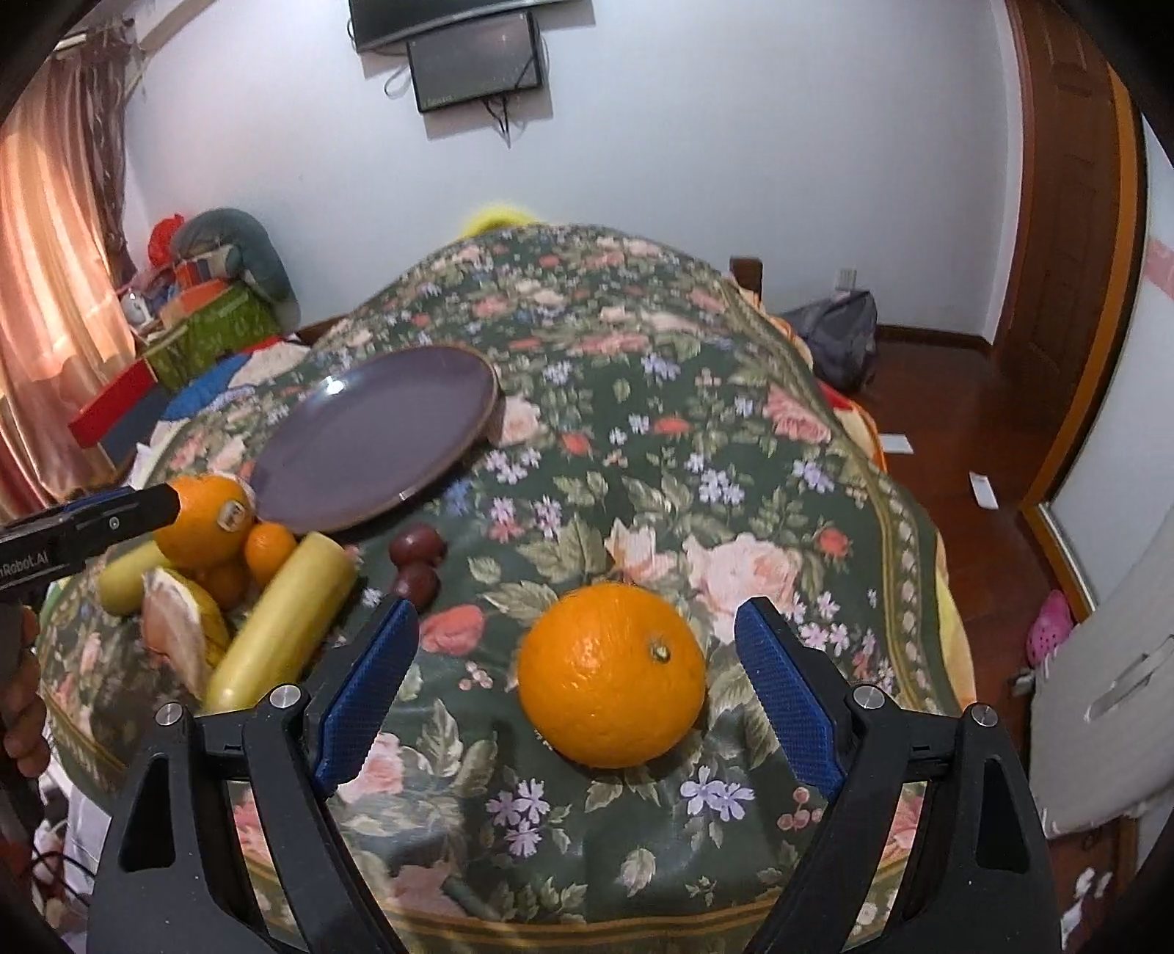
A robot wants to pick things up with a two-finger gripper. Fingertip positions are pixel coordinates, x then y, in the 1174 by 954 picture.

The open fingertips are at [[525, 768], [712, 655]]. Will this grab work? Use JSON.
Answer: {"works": true}

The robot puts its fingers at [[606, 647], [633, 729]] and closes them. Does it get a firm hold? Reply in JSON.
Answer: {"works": false, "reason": "too_narrow"}

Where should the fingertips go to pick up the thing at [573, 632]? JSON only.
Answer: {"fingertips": [[493, 659], [723, 713]]}

